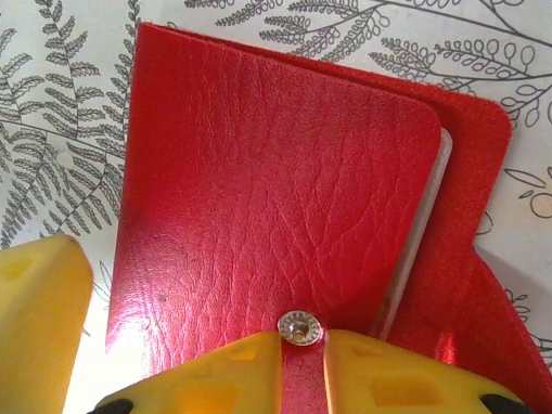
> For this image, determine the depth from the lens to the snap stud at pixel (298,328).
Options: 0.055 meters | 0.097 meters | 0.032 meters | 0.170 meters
0.097 meters
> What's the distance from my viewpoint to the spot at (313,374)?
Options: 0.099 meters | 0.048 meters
0.099 meters
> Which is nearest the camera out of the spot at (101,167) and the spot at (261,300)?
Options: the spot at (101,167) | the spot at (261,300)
the spot at (261,300)
